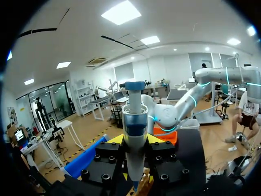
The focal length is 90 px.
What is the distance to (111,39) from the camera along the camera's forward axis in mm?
2043

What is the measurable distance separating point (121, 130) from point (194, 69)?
16.323 feet

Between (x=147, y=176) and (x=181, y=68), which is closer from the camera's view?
(x=147, y=176)

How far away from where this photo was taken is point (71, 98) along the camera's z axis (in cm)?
484.4

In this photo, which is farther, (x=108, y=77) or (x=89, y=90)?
(x=108, y=77)

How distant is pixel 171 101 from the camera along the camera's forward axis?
66.90 inches

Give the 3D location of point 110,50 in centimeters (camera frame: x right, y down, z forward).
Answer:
(-98.2, -205.6, 294.7)

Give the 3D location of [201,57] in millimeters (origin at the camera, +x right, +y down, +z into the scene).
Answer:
(3962, -2606, 3438)

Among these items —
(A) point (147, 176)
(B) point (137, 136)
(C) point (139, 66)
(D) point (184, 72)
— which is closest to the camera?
(B) point (137, 136)

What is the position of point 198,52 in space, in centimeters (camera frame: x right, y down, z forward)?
(371.9, -290.3, 336.0)

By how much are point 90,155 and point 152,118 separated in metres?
0.32

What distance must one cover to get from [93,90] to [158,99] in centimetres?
372.6

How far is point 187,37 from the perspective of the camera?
2073 mm

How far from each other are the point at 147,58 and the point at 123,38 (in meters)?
3.08

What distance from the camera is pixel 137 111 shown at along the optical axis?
98 millimetres

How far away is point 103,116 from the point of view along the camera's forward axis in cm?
355.1

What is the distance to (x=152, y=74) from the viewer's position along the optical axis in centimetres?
510.5

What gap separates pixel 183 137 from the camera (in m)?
0.59

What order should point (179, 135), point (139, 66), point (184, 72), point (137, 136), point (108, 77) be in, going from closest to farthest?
point (137, 136) → point (179, 135) → point (184, 72) → point (139, 66) → point (108, 77)

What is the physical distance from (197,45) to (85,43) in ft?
14.24

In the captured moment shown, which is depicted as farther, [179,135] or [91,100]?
[91,100]

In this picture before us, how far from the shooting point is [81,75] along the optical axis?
426.2 centimetres

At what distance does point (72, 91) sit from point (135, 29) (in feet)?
14.55
